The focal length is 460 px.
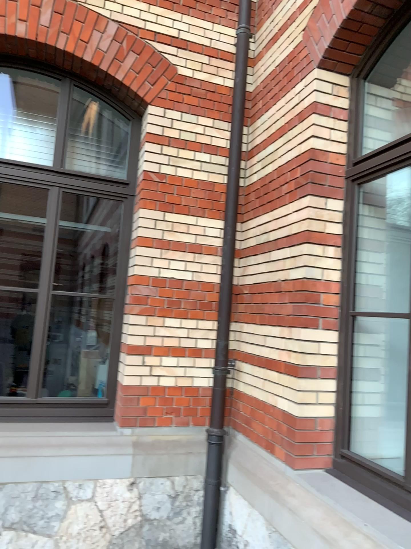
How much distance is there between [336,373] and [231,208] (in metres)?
1.43

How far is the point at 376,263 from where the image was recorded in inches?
114

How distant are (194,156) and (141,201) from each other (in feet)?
1.80

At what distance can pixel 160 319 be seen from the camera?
3.33m

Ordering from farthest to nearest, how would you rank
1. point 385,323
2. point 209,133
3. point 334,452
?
1. point 209,133
2. point 385,323
3. point 334,452

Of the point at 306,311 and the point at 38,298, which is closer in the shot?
the point at 306,311

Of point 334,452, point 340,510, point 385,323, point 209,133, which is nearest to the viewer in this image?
point 340,510

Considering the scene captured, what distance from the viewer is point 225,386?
3338mm

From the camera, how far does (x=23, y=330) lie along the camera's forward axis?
328 cm

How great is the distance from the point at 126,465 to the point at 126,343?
0.81 metres

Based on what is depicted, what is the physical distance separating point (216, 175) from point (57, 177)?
119 cm

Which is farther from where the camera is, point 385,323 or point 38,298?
point 38,298

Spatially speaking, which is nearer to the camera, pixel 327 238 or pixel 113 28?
pixel 327 238

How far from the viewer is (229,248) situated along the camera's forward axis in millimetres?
3357

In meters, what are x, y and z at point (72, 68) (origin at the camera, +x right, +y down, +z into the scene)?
(-0.96, -1.46, 3.32)

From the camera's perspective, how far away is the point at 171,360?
10.9 ft

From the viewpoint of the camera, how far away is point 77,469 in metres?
2.95

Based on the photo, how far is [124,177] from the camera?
359 centimetres

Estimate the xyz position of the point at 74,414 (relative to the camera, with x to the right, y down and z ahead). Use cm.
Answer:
(-93, 104, 327)

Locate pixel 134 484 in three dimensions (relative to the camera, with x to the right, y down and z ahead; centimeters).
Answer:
(-47, 146, 307)

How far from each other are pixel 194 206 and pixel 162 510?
2168mm

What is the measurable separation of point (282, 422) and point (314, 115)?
6.09 feet

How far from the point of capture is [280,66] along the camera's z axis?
3197 millimetres
